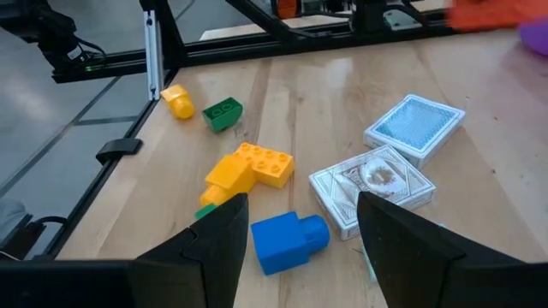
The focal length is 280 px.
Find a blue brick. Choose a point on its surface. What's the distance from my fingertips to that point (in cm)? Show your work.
Where the fingertips would meet: pixel (303, 201), depth ≈ 10.9 cm
Blue brick: pixel (289, 238), depth ≈ 20.9 cm
Ahead = object depth − fingertip depth = 20.9 − 10.9 = 10.0 cm
Right of the fingertips ≈ 0.0 cm
Down from the fingertips ≈ 4.4 cm
Straight-line distance = √(ahead² + right² + down²) = √(10.0² + 0.0² + 4.4²) = 10.9 cm
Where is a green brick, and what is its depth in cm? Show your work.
Pixel: (221, 115)
Edge pixels: (207, 123), (241, 105)
Size in the image = √((241 − 207)² + (123 − 105)²) = 38 px
True size ≈ 5.0 cm
Distance = focal length × true size ÷ size in the image = 280 × 5.0 ÷ 38 = 36.8 cm
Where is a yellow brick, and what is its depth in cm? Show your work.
Pixel: (272, 163)
Edge pixels: (233, 154), (290, 173)
Size in the image = √((290 − 233)² + (173 − 154)²) = 60 px
True size ≈ 6.5 cm
Distance = focal length × true size ÷ size in the image = 280 × 6.5 ÷ 60 = 30.3 cm
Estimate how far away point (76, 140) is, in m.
1.84
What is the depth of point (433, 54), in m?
0.42
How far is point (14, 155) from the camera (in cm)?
184.3
